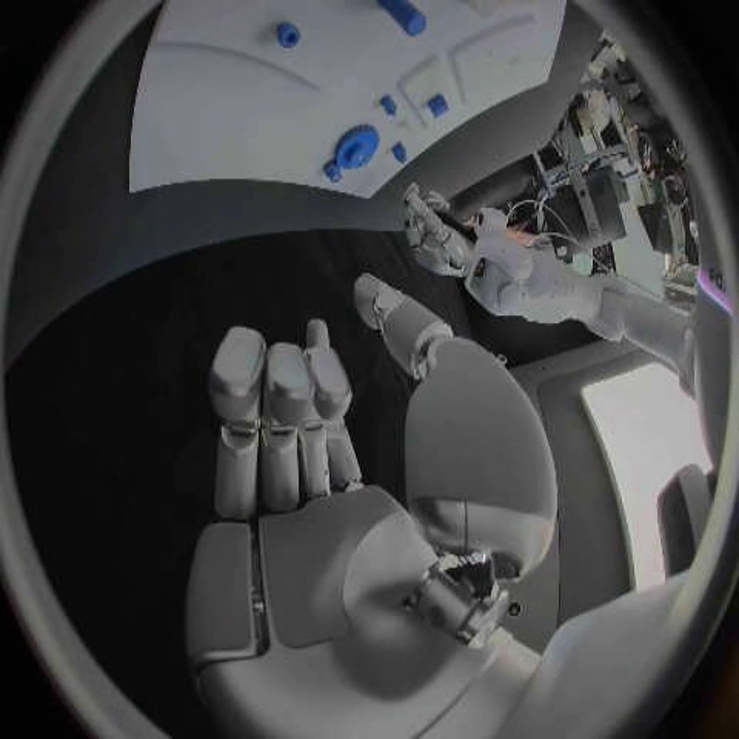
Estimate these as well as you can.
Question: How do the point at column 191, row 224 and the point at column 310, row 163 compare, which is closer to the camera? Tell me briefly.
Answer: The point at column 191, row 224, by the look of it.

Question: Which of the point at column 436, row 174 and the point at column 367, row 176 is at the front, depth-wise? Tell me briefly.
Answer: The point at column 367, row 176 is nearer.

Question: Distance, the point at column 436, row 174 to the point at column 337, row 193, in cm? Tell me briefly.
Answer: 28.3 cm or so.

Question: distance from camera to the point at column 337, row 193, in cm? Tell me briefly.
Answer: Somewhere near 31.9 cm.

